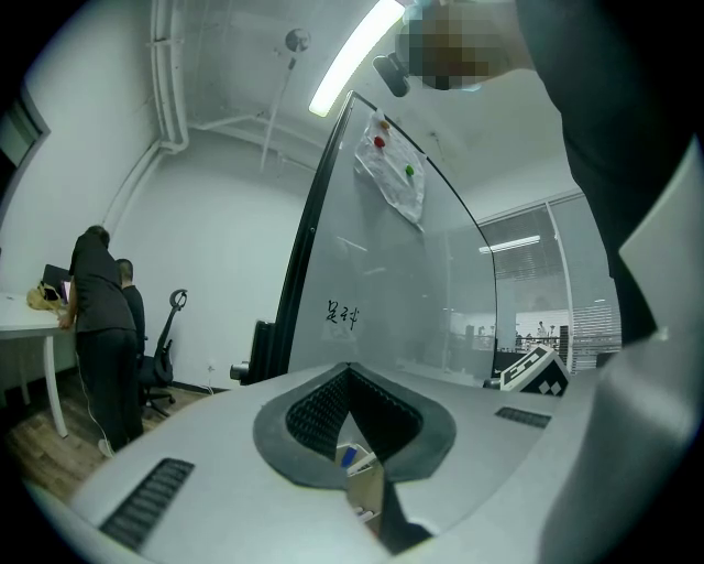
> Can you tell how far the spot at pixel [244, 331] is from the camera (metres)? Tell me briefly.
About 1.677 meters.
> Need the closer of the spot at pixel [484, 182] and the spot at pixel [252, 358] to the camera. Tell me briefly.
Looks like the spot at pixel [252, 358].
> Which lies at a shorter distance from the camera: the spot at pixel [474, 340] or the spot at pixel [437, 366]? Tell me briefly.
The spot at pixel [437, 366], by the look of it.
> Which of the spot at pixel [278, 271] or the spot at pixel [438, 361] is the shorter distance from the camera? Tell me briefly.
The spot at pixel [438, 361], it seems.
